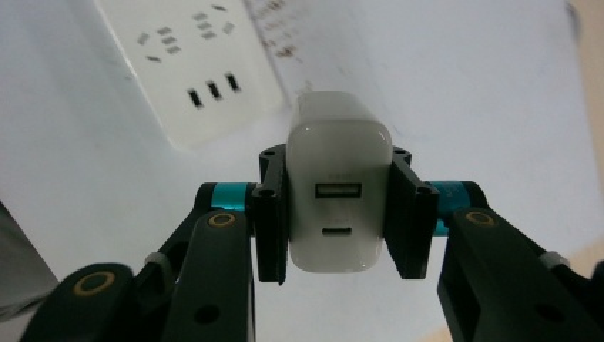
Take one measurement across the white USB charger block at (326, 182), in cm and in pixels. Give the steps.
Actual size ≈ 3.1 cm
Opposite edges: (289, 182), (388, 182)
Size in the image = 388 - 289 = 99 px
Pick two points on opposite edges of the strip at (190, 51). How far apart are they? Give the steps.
Actual size ≈ 8.5 cm
Opposite edges: (137, 79), (250, 22)
Size in the image = √((250 - 137)² + (79 - 22)²) = 127 px
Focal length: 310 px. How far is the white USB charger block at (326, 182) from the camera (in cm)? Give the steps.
Depth = focal length × actual size / size in the image = 310 × 3.1 / 99 = 9.7 cm
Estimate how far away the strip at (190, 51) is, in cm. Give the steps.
Depth = focal length × actual size / size in the image = 310 × 8.5 / 127 = 20.7 cm
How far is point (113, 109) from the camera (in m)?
0.230
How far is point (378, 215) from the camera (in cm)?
10.1
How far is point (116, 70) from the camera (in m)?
0.226
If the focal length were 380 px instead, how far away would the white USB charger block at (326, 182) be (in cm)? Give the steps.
Depth = focal length × actual size / size in the image = 380 × 3.1 / 99 = 11.9 cm
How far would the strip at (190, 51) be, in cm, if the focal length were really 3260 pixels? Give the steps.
Depth = focal length × actual size / size in the image = 3260 × 8.5 / 127 = 218.2 cm
